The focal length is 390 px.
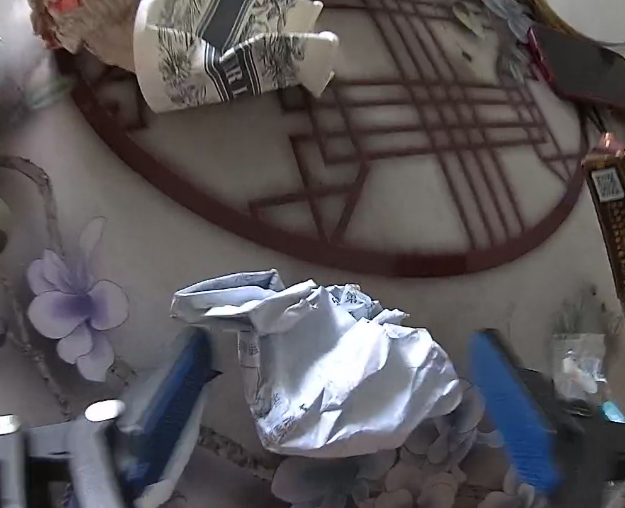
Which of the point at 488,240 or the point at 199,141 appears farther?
the point at 488,240

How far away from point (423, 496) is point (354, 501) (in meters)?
0.034

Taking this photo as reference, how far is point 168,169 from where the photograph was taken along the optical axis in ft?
0.500

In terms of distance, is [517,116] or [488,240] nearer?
[488,240]

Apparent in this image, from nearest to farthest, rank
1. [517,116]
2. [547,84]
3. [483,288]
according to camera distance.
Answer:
1. [483,288]
2. [517,116]
3. [547,84]

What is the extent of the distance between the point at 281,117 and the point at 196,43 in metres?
0.062

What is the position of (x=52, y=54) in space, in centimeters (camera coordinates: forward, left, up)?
(14.7, 13.8, 9.9)

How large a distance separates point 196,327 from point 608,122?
395mm

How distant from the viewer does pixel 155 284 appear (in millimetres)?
140

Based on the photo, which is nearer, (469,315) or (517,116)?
(469,315)

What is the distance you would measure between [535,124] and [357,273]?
0.618ft

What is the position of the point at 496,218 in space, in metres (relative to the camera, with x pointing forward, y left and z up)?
(0.197, -0.102, 0.019)

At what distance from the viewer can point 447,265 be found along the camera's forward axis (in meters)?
0.179

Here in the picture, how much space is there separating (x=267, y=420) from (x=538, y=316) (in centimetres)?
16.5

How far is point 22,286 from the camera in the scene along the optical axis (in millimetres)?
123

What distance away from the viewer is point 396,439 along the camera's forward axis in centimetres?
10.3

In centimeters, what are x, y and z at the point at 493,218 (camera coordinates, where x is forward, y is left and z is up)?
(19.7, -10.0, 1.9)

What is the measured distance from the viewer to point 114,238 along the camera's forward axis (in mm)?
139

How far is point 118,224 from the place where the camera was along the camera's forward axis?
5.54 inches

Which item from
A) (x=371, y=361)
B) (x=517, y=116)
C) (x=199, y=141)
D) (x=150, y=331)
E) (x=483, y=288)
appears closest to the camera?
(x=371, y=361)

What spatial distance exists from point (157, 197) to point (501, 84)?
0.790 ft

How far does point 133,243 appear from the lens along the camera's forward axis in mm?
141

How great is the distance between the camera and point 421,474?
0.148m
